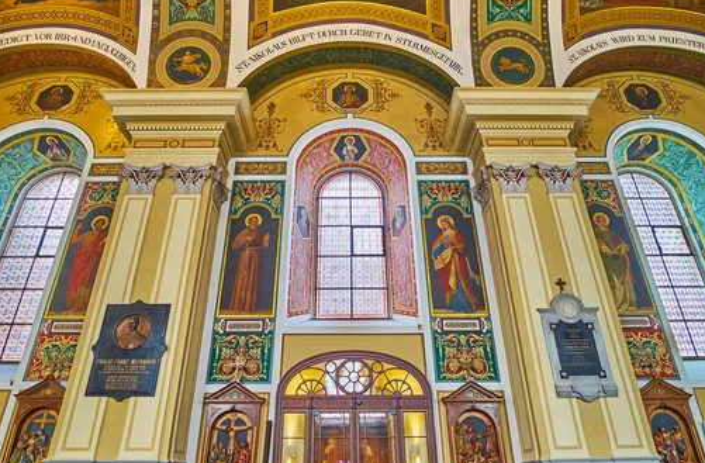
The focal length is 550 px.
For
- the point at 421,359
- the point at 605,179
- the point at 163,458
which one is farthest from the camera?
the point at 605,179

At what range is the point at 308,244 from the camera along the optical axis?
867 centimetres

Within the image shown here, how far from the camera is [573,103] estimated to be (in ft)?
27.9

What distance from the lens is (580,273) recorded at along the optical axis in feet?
24.2

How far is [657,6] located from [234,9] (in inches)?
295

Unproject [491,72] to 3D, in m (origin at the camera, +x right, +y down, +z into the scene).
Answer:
(2.34, -2.67, 9.25)

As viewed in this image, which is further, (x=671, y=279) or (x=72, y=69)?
(x=72, y=69)

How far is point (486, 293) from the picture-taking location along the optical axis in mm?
7849

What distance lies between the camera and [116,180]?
883cm

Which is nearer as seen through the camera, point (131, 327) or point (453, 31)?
point (131, 327)

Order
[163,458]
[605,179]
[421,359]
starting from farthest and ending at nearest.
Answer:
[605,179] → [421,359] → [163,458]

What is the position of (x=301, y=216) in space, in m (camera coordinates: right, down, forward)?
(-0.81, -0.25, 8.79)

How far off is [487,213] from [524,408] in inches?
115

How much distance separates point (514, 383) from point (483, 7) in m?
6.32

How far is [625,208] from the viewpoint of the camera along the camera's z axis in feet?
28.4

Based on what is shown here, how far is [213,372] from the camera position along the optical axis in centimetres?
724

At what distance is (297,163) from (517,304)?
13.9 ft

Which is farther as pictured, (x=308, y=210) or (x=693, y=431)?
(x=308, y=210)

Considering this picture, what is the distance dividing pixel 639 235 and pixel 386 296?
4265 mm

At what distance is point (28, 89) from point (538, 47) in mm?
9027

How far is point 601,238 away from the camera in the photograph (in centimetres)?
837

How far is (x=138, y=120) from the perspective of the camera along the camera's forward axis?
8.42m

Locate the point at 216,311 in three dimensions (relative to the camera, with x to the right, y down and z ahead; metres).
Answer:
(-1.92, 1.13, 7.67)
